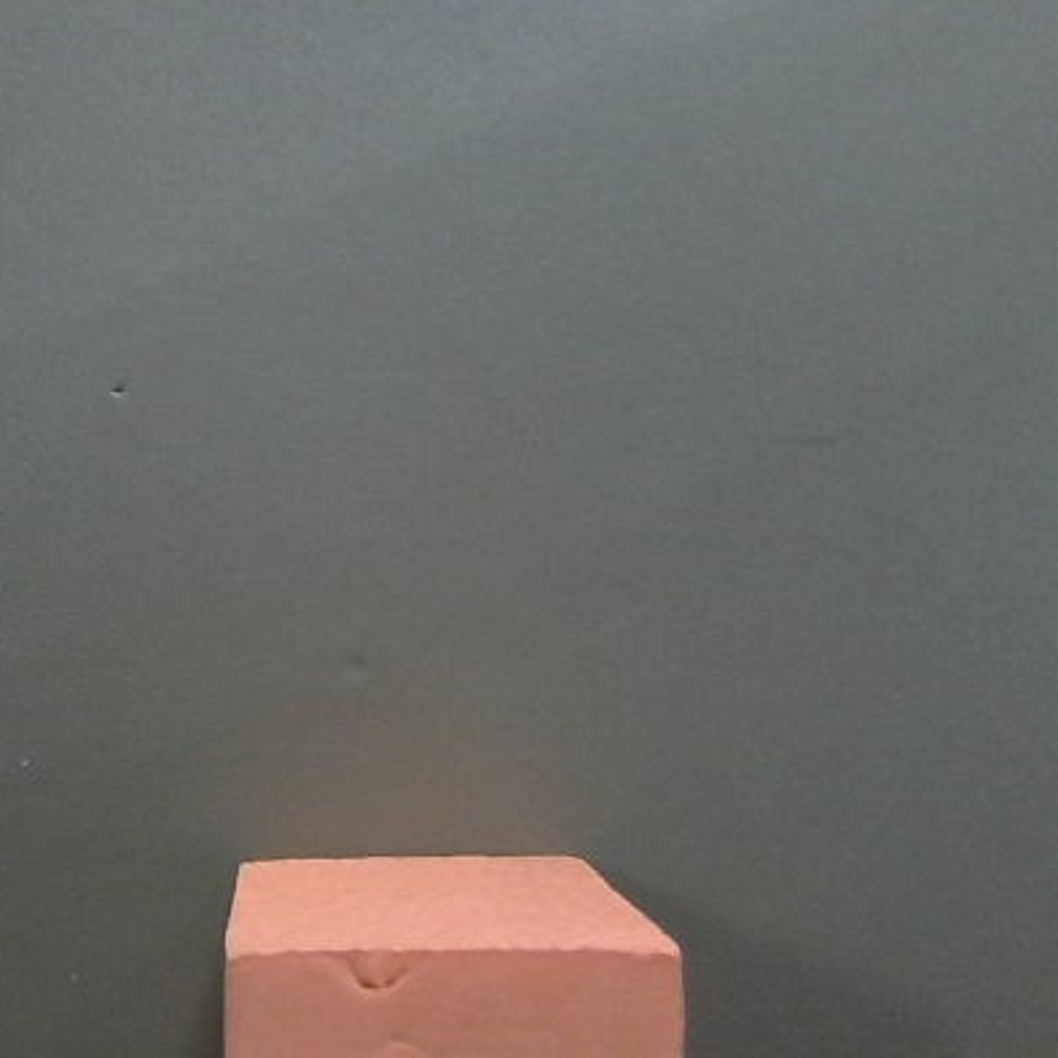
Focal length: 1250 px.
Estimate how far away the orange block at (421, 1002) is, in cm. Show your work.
Physical size ≈ 5.7 cm
Endpoints: (226, 1002), (680, 1002)
Size in the image = 680 - 226 = 454 px
Depth = focal length × physical size / size in the image = 1250 × 5.7 / 454 = 15.7 cm
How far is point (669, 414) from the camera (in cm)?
22.5
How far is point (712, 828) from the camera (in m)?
0.218
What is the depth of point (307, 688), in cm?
21.9
